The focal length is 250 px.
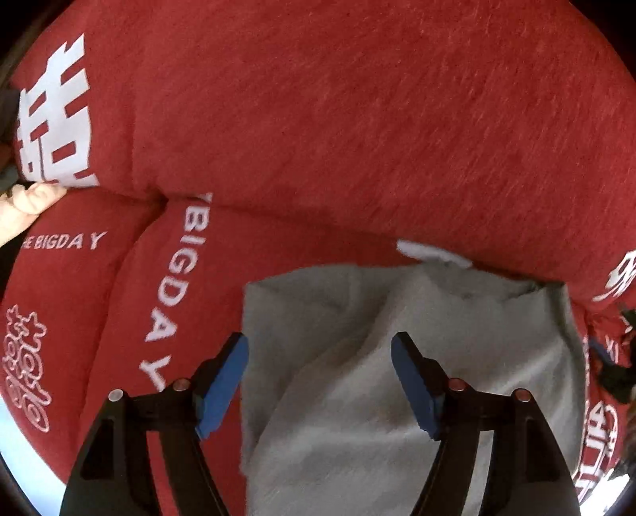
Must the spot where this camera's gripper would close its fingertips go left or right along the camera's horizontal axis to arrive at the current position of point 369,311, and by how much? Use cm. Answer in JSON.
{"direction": "right", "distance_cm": 4.1}

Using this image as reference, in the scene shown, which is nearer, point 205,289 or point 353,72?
point 353,72

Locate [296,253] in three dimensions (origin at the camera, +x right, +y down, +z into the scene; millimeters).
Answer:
(-22, -16, 227)

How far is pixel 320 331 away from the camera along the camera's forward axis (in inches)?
7.48

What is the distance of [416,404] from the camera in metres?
0.079

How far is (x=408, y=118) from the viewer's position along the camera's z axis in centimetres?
11.9

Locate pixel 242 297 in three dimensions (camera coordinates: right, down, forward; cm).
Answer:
(-6.8, 2.4, 20.8)

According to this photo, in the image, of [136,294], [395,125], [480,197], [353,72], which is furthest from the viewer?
[136,294]

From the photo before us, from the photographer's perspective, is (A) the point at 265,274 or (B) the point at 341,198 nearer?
(B) the point at 341,198

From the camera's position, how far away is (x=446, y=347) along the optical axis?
0.193 metres

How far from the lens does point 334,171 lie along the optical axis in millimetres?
163

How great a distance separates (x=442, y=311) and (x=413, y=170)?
0.425ft

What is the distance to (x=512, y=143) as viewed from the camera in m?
0.106

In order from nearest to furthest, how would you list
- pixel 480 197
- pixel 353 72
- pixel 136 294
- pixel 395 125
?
pixel 353 72 → pixel 395 125 → pixel 480 197 → pixel 136 294

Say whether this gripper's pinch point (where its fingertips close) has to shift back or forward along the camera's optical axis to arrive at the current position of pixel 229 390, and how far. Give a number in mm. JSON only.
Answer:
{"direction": "back", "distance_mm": 43}

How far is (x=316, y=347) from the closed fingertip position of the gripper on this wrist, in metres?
0.060

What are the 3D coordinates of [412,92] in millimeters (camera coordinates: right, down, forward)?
(53, -101, 105)

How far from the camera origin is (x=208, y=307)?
201 millimetres

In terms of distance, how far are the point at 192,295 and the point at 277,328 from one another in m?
0.091

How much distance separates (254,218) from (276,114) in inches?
4.66

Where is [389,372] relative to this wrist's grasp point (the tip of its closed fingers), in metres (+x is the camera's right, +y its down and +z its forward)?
(0.047, 0.034, 0.021)

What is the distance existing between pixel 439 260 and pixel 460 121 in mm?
152

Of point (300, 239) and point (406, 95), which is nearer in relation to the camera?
point (406, 95)

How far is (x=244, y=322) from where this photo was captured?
183 mm

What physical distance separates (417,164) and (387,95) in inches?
1.98

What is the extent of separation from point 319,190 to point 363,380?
0.140m

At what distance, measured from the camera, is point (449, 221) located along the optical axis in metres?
0.176
